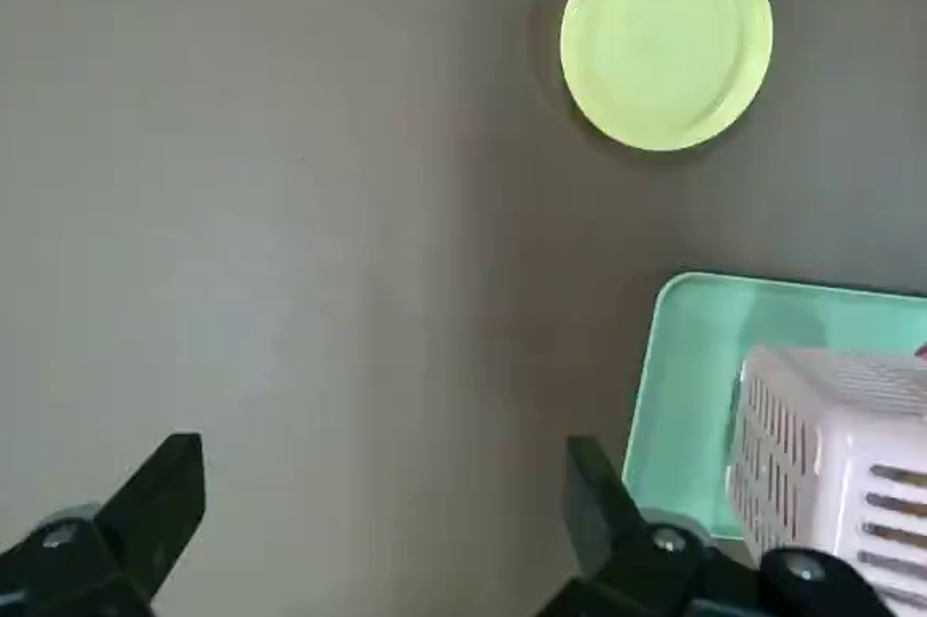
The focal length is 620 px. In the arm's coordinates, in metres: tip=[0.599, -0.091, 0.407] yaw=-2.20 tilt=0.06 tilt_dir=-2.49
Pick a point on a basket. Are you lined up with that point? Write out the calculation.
Basket: at (826, 476)
Where the gripper would land: (391, 236)
Offset right in the image ≈ 0.237 m
Offset up in the image ≈ -0.102 m
Image right, in the arm's axes = (cos(yaw), sin(yaw)) = (cos(-2.20), sin(-2.20)) = (-0.589, -0.808)
Image up, in the arm's axes = (-sin(yaw), cos(yaw)) = (0.808, -0.589)
Move = offset right × image right + offset up × image up = 0.237 × (-0.589, -0.808) + (-0.102) × (0.808, -0.589) = (-0.222, -0.131) m
New position = tip + move = (0.599, -0.091) + (-0.222, -0.131) = (0.377, -0.222) m
Distance to move = √((-0.222)² + (-0.131)²) = 0.258 m
Lined up (within 0.02 m)? 0.258 ≥ 0.02, so no
